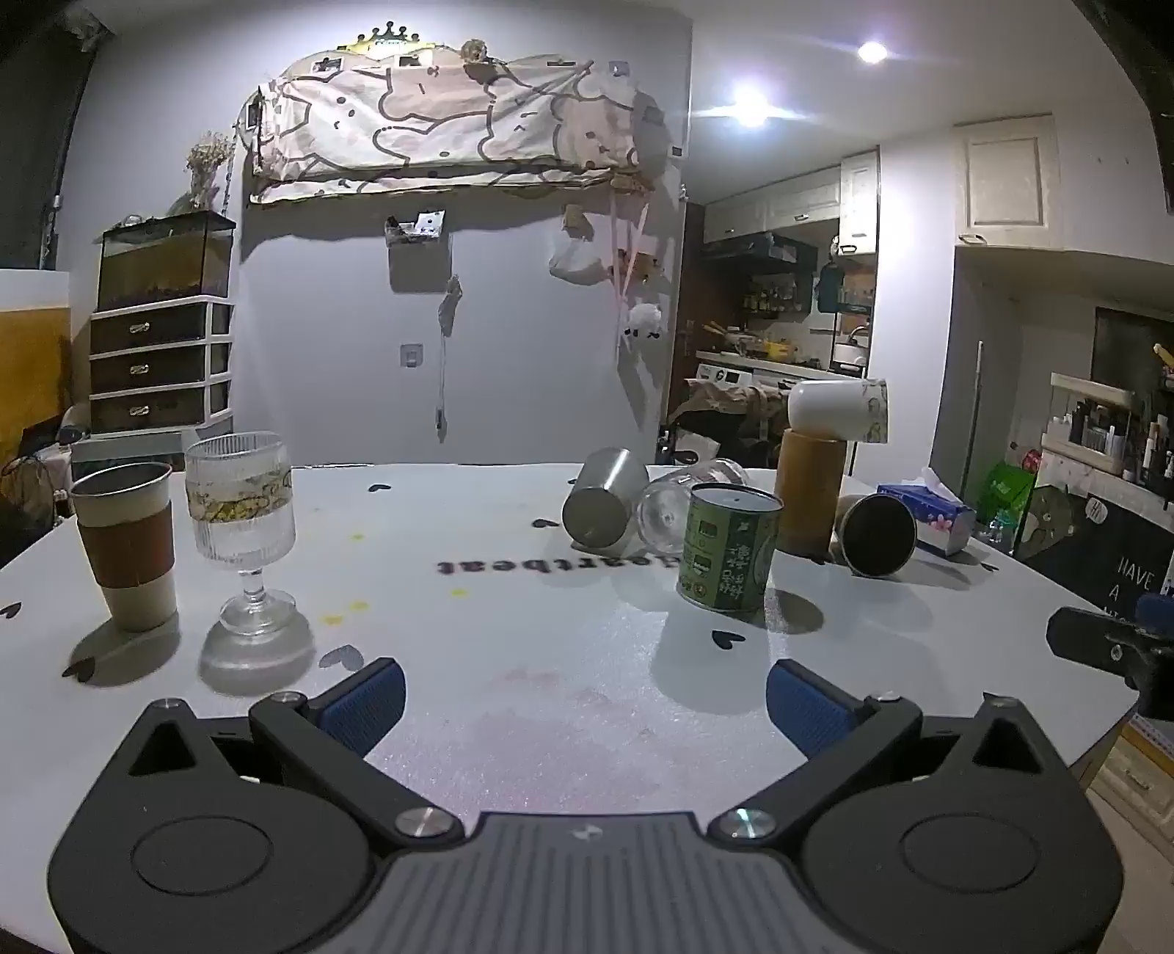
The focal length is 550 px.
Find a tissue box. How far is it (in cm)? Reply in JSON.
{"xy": [943, 521], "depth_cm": 52.2}
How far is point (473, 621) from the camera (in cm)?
35.3
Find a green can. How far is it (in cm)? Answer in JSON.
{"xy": [731, 528], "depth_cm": 36.8}
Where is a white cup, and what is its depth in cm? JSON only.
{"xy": [821, 409], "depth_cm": 46.8}
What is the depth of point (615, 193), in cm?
112.7
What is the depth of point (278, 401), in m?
1.122
